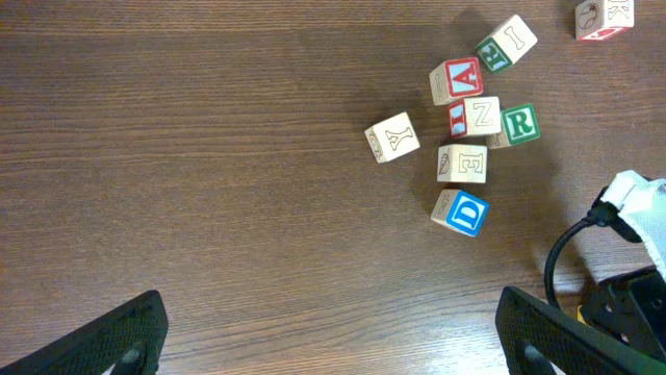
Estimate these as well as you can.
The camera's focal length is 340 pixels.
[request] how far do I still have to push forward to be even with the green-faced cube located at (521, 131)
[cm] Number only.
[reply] 20.2
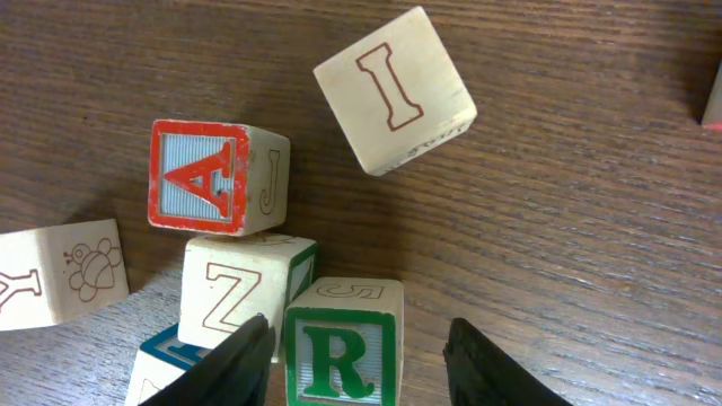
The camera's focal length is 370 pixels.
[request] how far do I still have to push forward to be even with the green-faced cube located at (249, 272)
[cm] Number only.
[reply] 0.9
